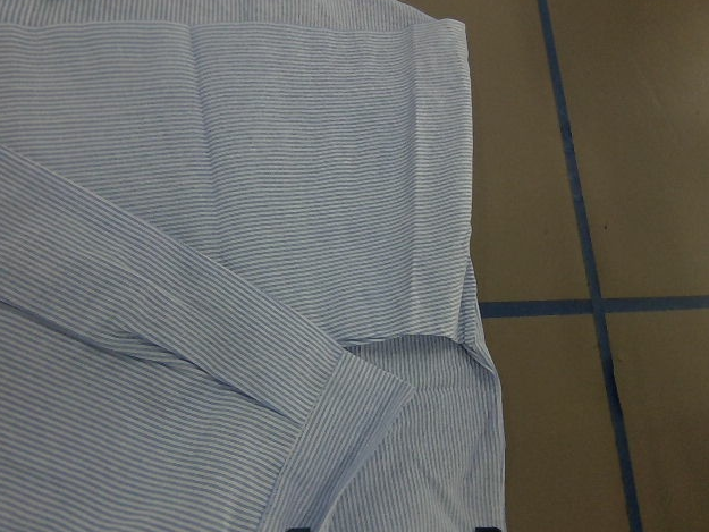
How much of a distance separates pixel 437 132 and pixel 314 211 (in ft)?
0.326

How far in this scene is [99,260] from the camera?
247 mm

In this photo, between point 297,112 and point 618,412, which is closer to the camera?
point 297,112

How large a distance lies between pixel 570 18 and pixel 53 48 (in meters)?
0.372

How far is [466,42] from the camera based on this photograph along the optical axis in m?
0.377

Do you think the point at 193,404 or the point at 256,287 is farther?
the point at 256,287

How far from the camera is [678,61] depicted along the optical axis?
0.463m

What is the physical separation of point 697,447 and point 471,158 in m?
0.255

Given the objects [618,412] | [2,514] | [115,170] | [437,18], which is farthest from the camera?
[437,18]

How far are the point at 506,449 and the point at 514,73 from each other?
262mm

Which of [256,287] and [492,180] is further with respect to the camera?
[492,180]

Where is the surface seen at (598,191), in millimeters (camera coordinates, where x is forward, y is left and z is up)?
(387, -179, 55)

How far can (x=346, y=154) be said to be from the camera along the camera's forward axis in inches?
12.43

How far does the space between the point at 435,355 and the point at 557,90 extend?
0.232 meters

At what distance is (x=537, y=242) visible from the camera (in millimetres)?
355

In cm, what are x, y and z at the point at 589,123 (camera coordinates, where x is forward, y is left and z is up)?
(40.2, -17.9, 10.9)

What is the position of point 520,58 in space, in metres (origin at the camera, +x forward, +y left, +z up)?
(0.393, -0.123, 0.154)

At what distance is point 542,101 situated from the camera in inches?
15.34

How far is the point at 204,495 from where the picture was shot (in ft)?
0.760

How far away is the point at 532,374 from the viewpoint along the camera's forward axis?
32.7 centimetres

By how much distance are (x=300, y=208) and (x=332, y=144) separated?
4.7 centimetres

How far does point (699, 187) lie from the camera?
431mm

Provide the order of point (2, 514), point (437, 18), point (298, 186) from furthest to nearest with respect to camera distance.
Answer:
point (437, 18)
point (298, 186)
point (2, 514)
